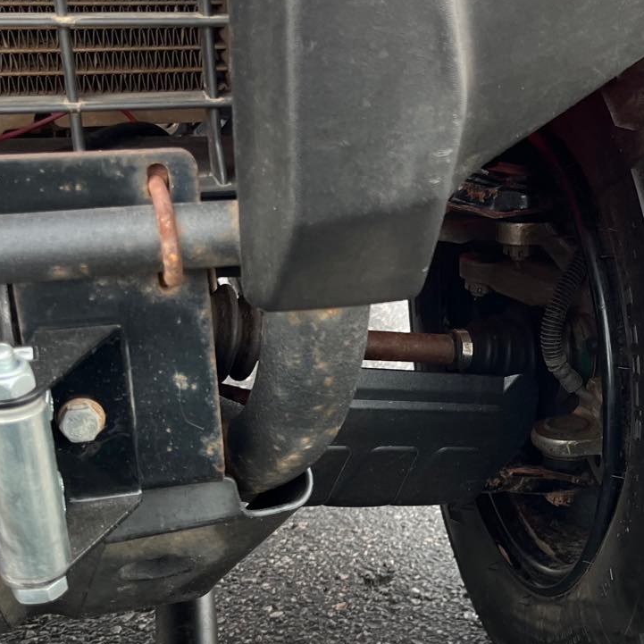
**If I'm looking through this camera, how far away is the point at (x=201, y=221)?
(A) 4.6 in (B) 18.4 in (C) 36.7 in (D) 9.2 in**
C

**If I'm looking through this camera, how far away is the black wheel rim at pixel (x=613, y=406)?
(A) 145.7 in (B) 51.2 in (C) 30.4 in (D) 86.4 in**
B

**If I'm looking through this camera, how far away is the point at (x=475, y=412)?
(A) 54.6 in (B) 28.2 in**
A

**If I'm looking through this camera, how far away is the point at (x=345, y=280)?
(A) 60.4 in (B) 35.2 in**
B

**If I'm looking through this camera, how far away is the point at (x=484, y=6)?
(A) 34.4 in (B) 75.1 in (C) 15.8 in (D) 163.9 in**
A

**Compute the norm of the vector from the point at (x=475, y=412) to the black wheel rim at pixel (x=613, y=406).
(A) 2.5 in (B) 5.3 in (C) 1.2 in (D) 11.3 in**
B

